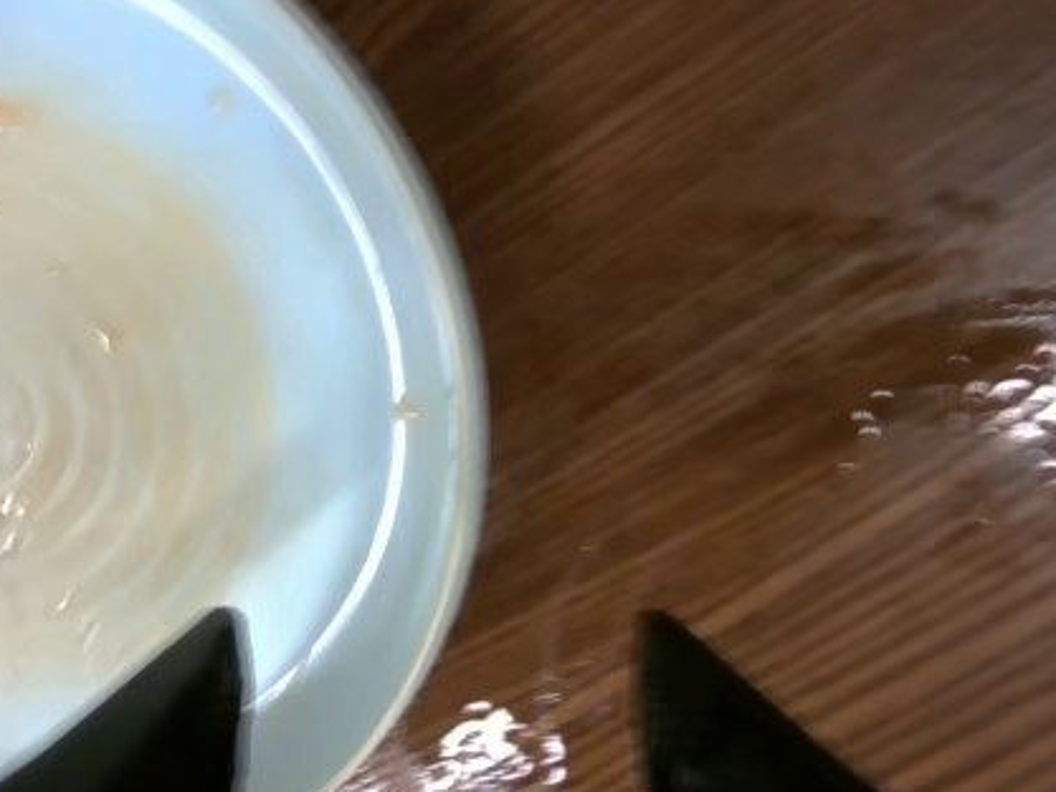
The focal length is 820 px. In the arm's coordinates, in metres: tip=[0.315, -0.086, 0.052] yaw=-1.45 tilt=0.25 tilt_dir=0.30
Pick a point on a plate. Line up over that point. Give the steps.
Plate: at (62, 370)
Going straight down, the gripper lands at: (456, 471)
Gap right in the image ≈ -0.077 m
Gap up in the image ≈ 0.017 m
Image right, in the arm's axes = (cos(yaw), sin(yaw)) = (cos(-1.45), sin(-1.45)) = (0.121, -0.993)
Image up, in the arm's axes = (-sin(yaw), cos(yaw)) = (0.993, 0.121)
Move = gap right × image right + gap up × image up = -0.077 × (0.121, -0.993) + 0.017 × (0.993, 0.121) = (0.008, 0.079) m
Goal = tip + move = (0.315, -0.086) + (0.008, 0.079) = (0.323, -0.007) m
Distance to move = √(0.008² + 0.079²) = 0.079 m
Lined up before moving (within 0.02 m)? 0.079 ≥ 0.02, so no
